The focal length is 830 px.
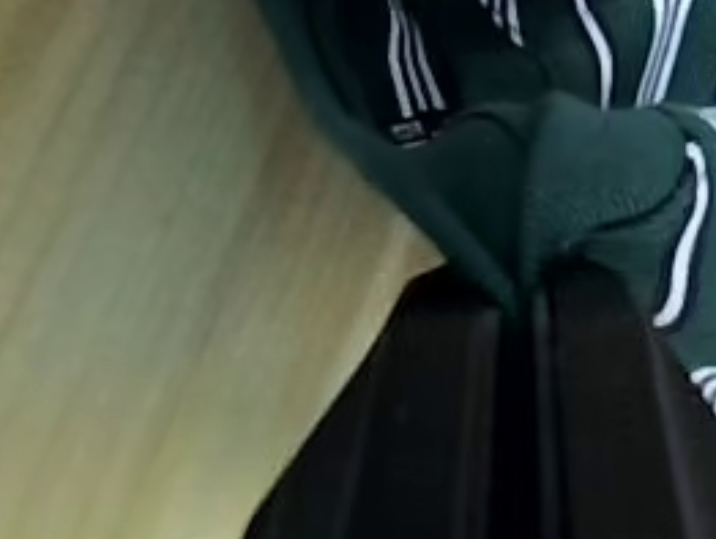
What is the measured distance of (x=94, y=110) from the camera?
0.519 feet

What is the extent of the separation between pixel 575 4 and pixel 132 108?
0.278 feet

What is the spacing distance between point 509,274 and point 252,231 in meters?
0.086

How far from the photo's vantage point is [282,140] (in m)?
0.165

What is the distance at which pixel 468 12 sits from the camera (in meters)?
0.151

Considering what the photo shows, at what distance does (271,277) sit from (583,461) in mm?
104

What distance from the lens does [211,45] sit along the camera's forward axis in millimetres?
165

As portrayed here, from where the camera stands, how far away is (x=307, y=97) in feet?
0.488

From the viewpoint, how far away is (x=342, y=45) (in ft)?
0.488

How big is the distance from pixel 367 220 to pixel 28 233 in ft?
0.187

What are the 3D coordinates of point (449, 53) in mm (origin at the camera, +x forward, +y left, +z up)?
(150, -16, 40)

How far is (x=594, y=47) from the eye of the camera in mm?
152

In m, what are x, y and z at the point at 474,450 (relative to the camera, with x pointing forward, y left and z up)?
(0.065, -0.009, -0.014)

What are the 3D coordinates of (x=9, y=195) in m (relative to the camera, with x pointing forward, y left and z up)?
(0.153, 0.057, 0.013)

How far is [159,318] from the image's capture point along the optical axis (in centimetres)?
15.6

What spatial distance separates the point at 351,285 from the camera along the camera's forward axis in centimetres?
16.3

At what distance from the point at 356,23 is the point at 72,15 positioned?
0.168ft

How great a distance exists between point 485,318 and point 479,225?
1.6cm
